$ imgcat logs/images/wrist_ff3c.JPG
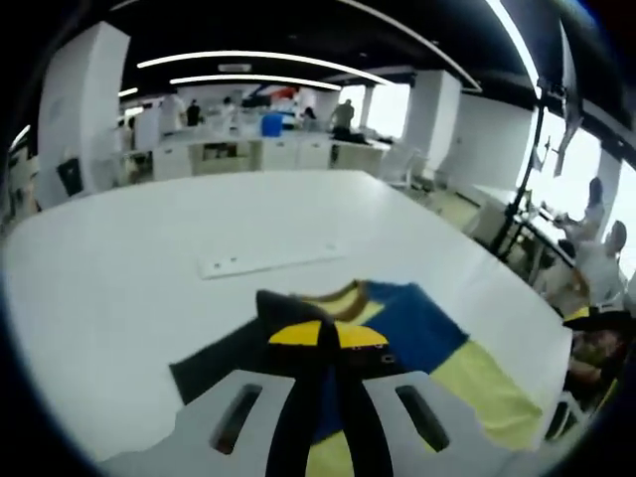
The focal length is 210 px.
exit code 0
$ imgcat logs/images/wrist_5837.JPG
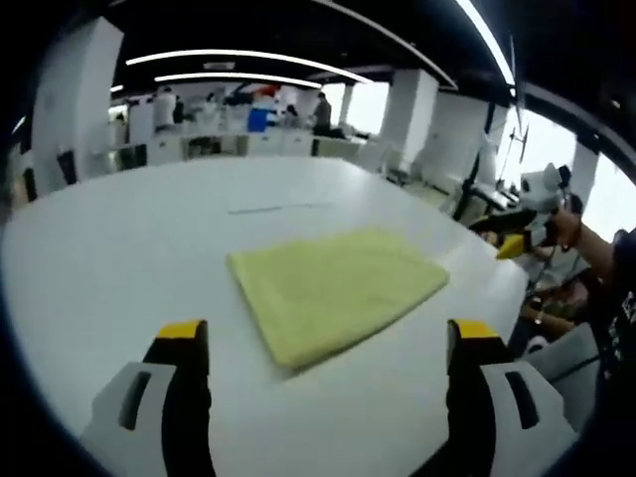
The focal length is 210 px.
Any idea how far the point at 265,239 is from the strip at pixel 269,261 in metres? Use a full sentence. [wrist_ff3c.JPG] The Euclidean distance from the point at 265,239 to the strip at pixel 269,261 measures 0.07 metres.
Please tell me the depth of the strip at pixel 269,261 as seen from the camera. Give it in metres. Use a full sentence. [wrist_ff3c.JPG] The range from the camera to the strip at pixel 269,261 is 0.37 metres.
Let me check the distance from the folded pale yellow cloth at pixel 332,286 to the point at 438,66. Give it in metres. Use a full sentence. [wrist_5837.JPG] The real-world distance between the folded pale yellow cloth at pixel 332,286 and the point at 438,66 is approximately 4.63 metres.
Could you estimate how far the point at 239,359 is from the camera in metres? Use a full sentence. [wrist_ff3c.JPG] The distance between the lens and the point at 239,359 is 0.20 metres.
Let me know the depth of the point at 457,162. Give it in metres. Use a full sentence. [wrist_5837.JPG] The point at 457,162 has a depth from the camera of 3.79 metres.
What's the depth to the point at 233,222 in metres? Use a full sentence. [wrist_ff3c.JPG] The point at 233,222 sits 0.47 metres from the camera.
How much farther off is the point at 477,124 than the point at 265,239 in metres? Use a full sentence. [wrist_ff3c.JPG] With the point at 265,239 set to zero depth, the point at 477,124 sits at 2.74 metres.
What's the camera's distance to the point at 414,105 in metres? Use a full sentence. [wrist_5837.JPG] The camera sees the point at 414,105 at a depth of 3.38 metres.
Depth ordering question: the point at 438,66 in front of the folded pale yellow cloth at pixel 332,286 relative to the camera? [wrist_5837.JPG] No.
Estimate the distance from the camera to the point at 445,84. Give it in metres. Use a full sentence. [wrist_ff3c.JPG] Measured from the camera, the point at 445,84 is 2.82 metres away.
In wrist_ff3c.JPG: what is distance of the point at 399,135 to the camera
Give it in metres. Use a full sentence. Seen from the camera, the point at 399,135 lies at a depth of 4.50 metres.
